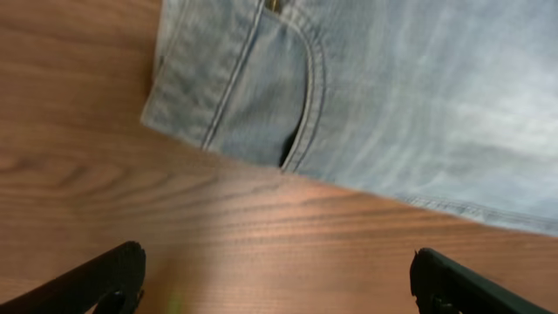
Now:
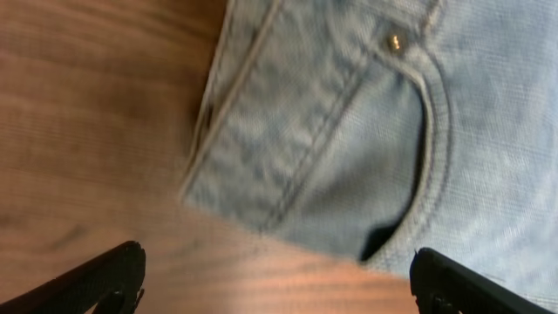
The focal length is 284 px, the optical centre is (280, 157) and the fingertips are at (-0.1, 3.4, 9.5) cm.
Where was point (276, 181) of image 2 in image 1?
[209, 106]
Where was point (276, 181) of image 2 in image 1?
[208, 106]
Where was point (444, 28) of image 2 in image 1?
out of view
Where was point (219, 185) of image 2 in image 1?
[169, 109]
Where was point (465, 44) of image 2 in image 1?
[322, 1]
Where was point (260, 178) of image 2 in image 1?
[197, 104]
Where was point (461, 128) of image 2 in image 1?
[331, 61]
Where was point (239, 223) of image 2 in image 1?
[186, 136]
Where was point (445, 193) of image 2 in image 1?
[324, 107]
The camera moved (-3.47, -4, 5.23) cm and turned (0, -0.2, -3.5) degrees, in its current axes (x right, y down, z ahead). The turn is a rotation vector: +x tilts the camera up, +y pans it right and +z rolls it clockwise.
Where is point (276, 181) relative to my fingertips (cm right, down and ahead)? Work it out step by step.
Same point in image 1: (209, 106)
Lens distortion: small
With the camera's turn undone = (209, 106) rotated by (0, 0.2, 3.5) degrees = (213, 102)
Shift in y = 102 - 181 = -79 px
Pixels from centre = 102 - 157 = -55 px
Depth = (focal length × move down - pixels from centre × move ahead) / shift = (284 × (-4) - (-55) × 5.23) / (-79) = (-1136 - (-287.65)) / (-79) = -848.35 / (-79) = 10.7 cm
Right of the camera = (x - centre x) × depth / focal length = (276 - 280) × 10.7 / 284 = -0.2 cm
Down from the camera = (y - centre y) × depth / focal length = (181 - 157) × 10.7 / 284 = 0.9 cm
Offset = (right, down, depth) - fingertips = (-0.2, 0.9, 10.7) - (-0.1, 3.4, 9.5) = (-0.1, -2.5, 1.2) cm
Between the fingers? no
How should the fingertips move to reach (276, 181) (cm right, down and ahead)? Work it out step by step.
Same point in image 1: (208, 106)
Lens distortion: small
With the camera's turn undone = (208, 106) rotated by (0, 0.2, 3.5) degrees = (212, 102)
Shift in y = 102 - 181 = -79 px
Pixels from centre = 102 - 157 = -55 px
Depth = (focal length × move down - pixels from centre × move ahead) / shift = (284 × (-4) - (-55) × 5.23) / (-79) = (-1136 - (-287.65)) / (-79) = -848.35 / (-79) = 10.7 cm
Right of the camera = (x - centre x) × depth / focal length = (276 - 280) × 10.7 / 284 = -0.2 cm
Down from the camera = (y - centre y) × depth / focal length = (181 - 157) × 10.7 / 284 = 0.9 cm
Offset = (right, down, depth) - fingertips = (-0.2, 0.9, 10.7) - (-0.1, 3.4, 9.5) = (-0.1, -2.5, 1.2) cm
Between the fingers? no
